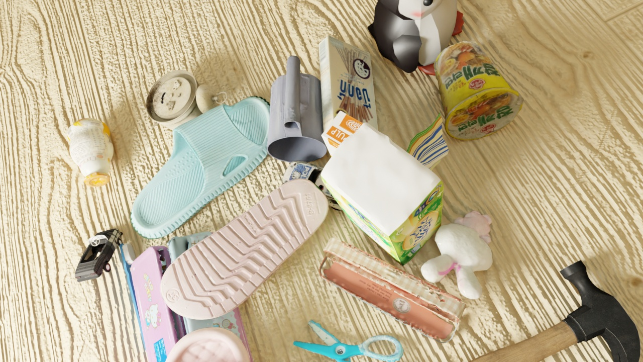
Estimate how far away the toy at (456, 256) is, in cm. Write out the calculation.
Edge pixels: (490, 218), (459, 292)
True size parallel to the image plane: about 9.8 cm
Size in the image = sqrt((490 - 459)^2 + (292 - 218)^2) = 80 px
Focal length: about 460 px
Depth = focal length * true size / size in the image = 460 * 9.8 / 80 = 56.4 cm
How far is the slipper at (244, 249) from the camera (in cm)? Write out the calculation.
Edge pixels: (168, 306), (326, 197)
True size parallel to the image plane: about 25.2 cm
Size in the image = sqrt((326 - 168)^2 + (306 - 197)^2) = 192 px
Depth = focal length * true size / size in the image = 460 * 25.2 / 192 = 60.4 cm
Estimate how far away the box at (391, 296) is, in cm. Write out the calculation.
Edge pixels: (324, 255), (459, 324)
True size parallel to the image plane: about 18.6 cm
Size in the image = sqrt((459 - 324)^2 + (324 - 255)^2) = 152 px
Depth = focal length * true size / size in the image = 460 * 18.6 / 152 = 56.3 cm
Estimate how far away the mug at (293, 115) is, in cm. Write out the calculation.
Edge pixels: (297, 56), (297, 161)
True size parallel to the image plane: about 14.6 cm
Size in the image = 161 - 56 = 105 px
Depth = focal length * true size / size in the image = 460 * 14.6 / 105 = 64.0 cm
